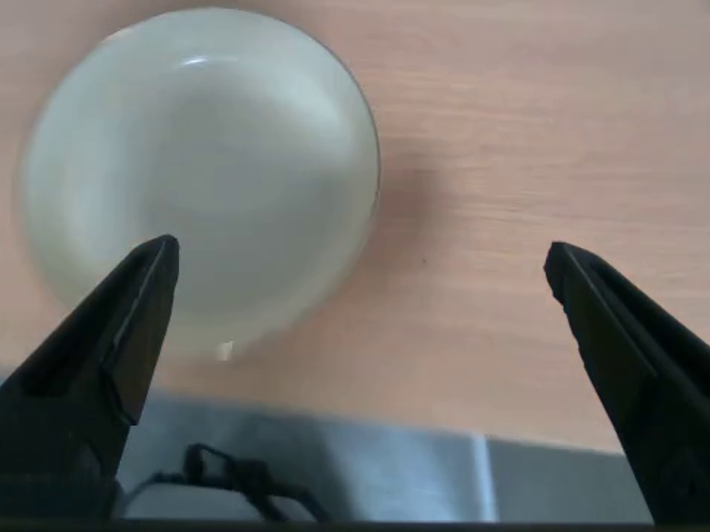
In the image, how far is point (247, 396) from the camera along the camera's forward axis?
211mm

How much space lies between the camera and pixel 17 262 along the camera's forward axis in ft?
0.73

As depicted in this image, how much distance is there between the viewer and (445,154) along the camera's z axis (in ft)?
0.73

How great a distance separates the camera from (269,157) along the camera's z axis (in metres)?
0.22

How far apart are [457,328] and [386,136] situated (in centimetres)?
9.3

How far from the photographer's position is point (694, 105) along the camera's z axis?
0.743 ft

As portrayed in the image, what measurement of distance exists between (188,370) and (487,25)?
215 mm

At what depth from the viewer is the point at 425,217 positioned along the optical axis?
0.22 meters

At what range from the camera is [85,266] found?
201mm

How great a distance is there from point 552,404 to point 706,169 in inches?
4.94

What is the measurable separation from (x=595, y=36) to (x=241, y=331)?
0.21 metres

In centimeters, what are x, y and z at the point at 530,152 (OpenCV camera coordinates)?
(7.9, -5.1, 22.4)

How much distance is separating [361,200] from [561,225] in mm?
90

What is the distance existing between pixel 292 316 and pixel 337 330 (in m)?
0.03

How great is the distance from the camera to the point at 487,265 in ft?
0.71

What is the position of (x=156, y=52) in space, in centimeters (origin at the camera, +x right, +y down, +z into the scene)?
(-9.1, -9.8, 21.6)

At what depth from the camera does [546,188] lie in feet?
0.73

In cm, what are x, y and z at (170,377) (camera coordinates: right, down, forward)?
(-8.3, 5.0, 21.4)
